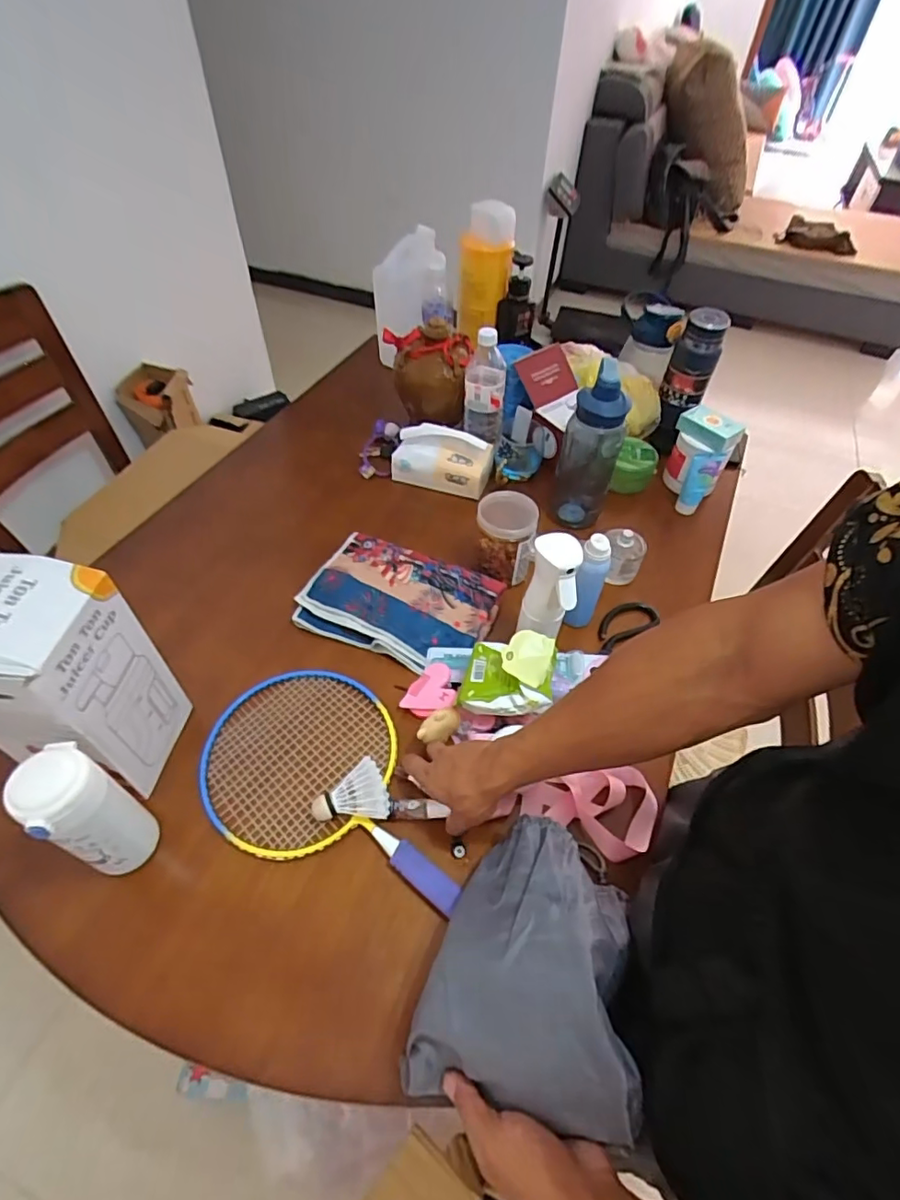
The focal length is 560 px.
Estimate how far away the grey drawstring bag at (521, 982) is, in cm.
47.8
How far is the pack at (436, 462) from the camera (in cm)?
94.8
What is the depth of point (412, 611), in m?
0.775
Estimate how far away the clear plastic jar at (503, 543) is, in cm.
80.8
